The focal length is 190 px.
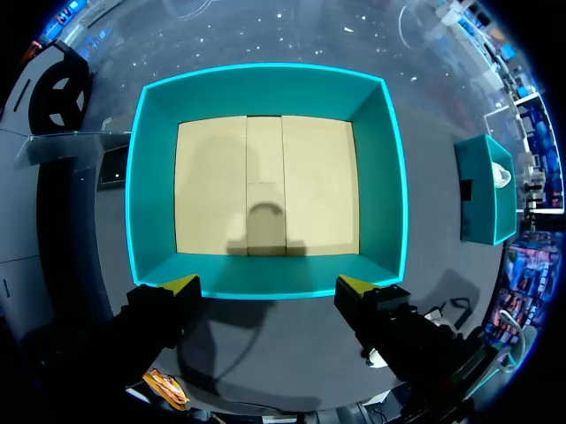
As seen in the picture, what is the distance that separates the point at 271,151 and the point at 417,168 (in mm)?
346

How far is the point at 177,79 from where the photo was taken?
0.193m

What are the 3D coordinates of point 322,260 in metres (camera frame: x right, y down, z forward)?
(0.078, 0.083, 0.305)

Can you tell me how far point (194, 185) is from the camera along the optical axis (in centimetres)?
32.7

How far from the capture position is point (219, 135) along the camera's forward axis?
325 mm

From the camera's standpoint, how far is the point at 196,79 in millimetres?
202

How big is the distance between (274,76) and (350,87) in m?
0.119

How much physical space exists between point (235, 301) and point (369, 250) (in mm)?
272

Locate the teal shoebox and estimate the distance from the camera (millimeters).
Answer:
(266, 77), 218 millimeters

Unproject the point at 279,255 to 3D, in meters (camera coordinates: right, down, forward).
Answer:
(0.005, 0.080, 0.332)

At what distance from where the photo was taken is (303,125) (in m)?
0.330

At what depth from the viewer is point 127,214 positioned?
0.193m

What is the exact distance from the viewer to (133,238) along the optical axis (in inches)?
7.86

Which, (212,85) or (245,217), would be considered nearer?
(212,85)

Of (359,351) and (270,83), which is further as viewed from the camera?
(359,351)

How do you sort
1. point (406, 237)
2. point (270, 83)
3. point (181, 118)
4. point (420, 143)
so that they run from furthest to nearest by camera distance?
point (420, 143) → point (181, 118) → point (270, 83) → point (406, 237)

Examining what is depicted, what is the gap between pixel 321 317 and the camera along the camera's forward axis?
1.122 feet

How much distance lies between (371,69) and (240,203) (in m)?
0.478
